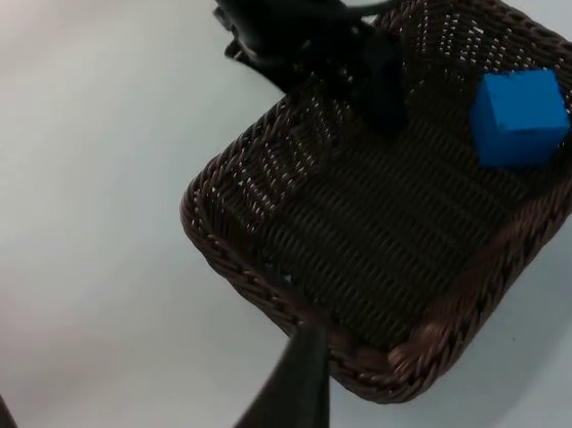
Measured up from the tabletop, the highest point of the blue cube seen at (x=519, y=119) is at 7 centimetres.
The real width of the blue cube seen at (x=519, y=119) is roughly 7 centimetres.
